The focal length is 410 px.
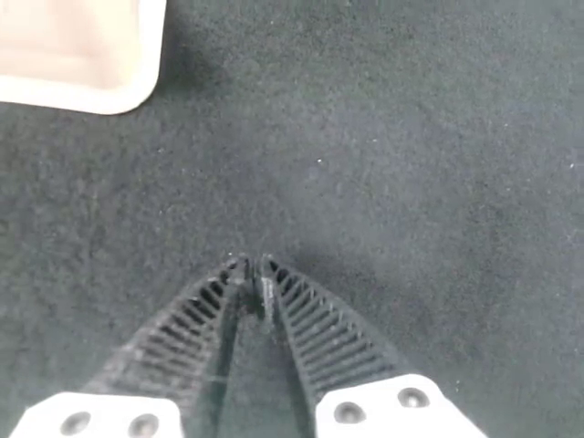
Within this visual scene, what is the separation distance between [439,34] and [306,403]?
0.170 metres

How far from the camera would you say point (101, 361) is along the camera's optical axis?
143 millimetres

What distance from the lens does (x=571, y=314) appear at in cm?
17.8

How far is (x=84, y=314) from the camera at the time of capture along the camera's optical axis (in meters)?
0.144

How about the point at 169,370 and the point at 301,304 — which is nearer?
the point at 169,370

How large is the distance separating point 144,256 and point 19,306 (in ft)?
0.141

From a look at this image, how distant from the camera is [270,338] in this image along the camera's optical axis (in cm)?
15.2

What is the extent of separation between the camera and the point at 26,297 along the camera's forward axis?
0.141 meters

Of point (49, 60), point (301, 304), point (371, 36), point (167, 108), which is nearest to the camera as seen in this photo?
point (301, 304)

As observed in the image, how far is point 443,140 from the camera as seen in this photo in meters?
0.179

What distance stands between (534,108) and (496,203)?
5.1 centimetres

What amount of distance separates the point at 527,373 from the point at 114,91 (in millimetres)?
196

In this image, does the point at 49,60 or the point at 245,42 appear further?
the point at 245,42

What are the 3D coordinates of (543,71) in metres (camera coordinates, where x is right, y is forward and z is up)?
(0.120, 0.194, 0.067)

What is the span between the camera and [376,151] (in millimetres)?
173

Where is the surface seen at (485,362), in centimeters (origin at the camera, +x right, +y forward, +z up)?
(8.0, 16.8, -6.0)

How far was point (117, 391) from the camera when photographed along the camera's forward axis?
3.22 inches

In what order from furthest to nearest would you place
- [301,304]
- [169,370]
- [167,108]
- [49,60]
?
1. [167,108]
2. [49,60]
3. [301,304]
4. [169,370]

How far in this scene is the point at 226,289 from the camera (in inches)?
4.54

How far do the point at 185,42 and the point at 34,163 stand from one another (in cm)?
7.3

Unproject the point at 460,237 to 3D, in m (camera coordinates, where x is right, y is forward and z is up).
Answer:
(0.072, 0.174, -0.010)

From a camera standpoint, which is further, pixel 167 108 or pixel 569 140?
pixel 569 140

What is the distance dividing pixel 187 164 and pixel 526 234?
5.74 inches
